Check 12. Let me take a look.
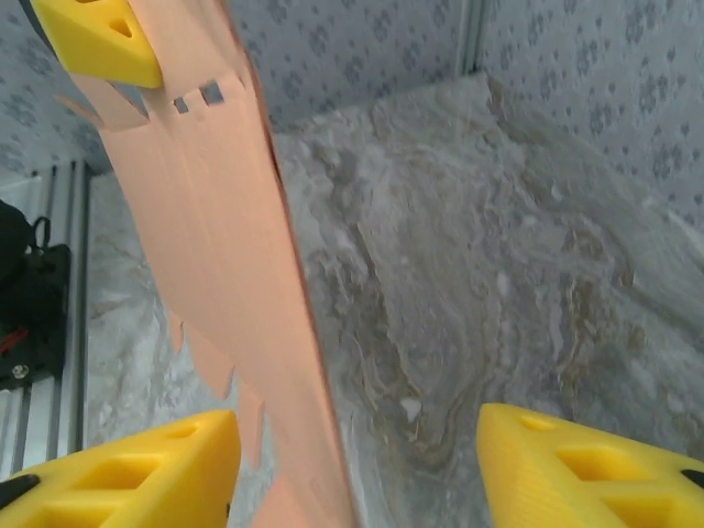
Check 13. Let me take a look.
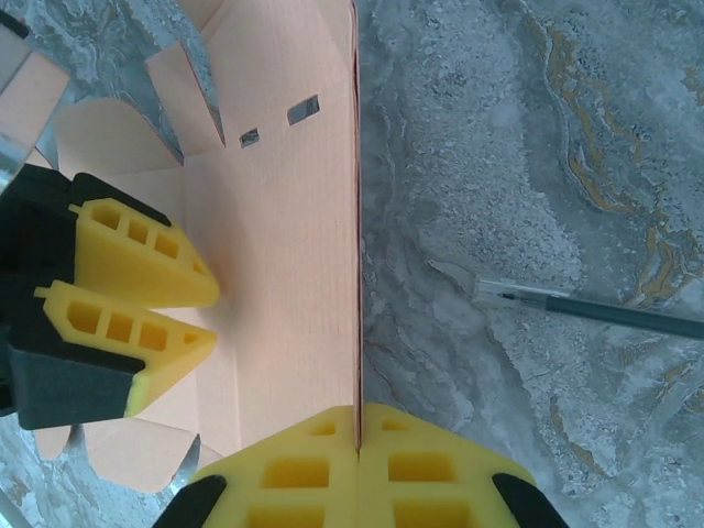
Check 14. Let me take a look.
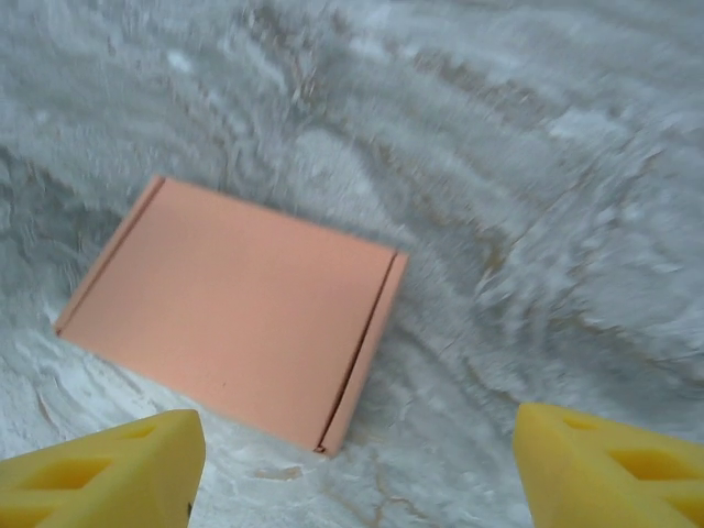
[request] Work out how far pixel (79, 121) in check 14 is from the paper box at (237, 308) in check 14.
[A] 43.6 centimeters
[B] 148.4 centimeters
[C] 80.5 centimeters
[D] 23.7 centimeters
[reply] [D]
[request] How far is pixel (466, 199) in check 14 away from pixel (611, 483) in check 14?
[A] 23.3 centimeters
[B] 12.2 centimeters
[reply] [A]
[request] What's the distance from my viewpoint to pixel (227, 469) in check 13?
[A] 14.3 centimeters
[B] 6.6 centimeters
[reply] [B]
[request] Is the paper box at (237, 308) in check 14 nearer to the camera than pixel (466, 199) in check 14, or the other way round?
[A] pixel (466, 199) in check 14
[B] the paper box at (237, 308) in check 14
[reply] [B]
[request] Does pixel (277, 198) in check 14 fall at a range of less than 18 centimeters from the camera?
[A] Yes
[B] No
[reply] [B]
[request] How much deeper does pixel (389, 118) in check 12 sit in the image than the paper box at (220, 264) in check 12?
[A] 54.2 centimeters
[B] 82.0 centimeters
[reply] [A]
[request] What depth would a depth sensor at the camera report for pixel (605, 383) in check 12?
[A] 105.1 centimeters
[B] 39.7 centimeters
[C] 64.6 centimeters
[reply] [B]
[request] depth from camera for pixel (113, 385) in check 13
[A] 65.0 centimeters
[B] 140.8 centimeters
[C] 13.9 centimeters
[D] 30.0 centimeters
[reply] [C]
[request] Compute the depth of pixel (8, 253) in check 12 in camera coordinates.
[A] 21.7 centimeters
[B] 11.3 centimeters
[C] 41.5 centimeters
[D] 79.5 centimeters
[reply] [C]
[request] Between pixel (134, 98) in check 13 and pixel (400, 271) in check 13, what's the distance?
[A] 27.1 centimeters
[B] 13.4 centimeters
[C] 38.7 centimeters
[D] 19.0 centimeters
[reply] [D]
